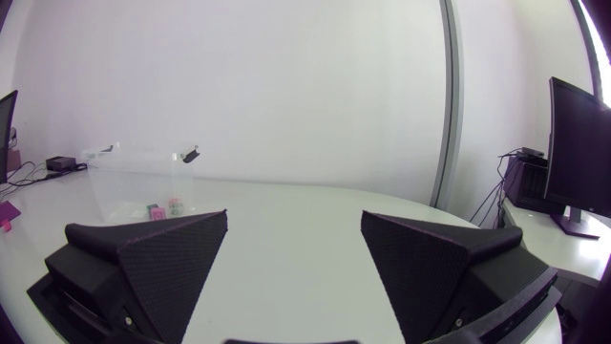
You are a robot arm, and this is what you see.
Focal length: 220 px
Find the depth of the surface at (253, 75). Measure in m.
It's about 0.733 metres away.
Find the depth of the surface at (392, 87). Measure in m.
It's about 0.768 metres away.
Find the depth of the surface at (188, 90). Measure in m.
It's about 0.726 metres away.
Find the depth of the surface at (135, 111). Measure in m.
It's about 0.722 metres away.
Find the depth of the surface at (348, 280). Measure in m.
It's about 0.313 metres away.
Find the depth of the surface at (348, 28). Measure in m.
It's about 0.710 metres away.
